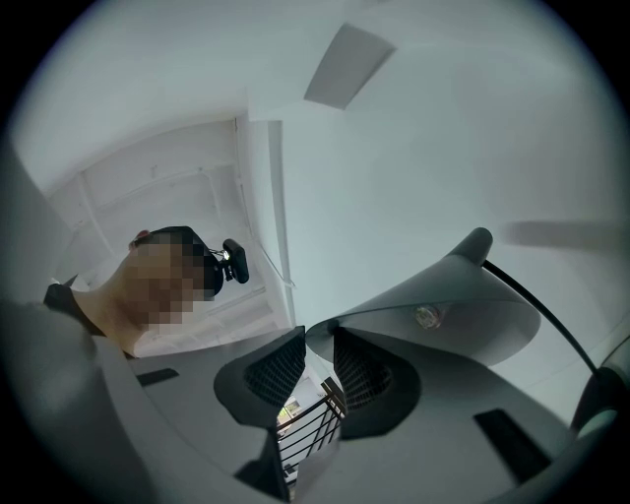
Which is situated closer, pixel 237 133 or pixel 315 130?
pixel 315 130

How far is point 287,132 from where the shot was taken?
570 mm

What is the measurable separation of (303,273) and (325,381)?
2.43 metres

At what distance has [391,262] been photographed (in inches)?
15.77

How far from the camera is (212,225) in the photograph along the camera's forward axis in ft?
4.88

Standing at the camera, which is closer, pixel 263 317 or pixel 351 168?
pixel 351 168

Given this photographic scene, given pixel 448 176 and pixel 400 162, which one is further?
pixel 400 162

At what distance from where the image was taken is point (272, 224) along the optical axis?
994 millimetres

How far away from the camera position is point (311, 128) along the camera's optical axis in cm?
45.0

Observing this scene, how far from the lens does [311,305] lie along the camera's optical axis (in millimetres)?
1081

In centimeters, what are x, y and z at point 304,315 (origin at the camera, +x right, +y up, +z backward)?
(-16.4, -59.5, -134.8)

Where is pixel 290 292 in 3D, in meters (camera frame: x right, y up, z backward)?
(-0.304, -0.392, -1.416)

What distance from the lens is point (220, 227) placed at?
1568 mm

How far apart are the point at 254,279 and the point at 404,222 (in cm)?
266.9

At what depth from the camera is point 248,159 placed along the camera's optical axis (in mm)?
991

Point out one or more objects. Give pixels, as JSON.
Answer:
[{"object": "bulb", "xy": [426, 317]}]

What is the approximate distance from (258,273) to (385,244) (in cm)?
251.2

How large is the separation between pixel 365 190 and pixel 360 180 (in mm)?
32
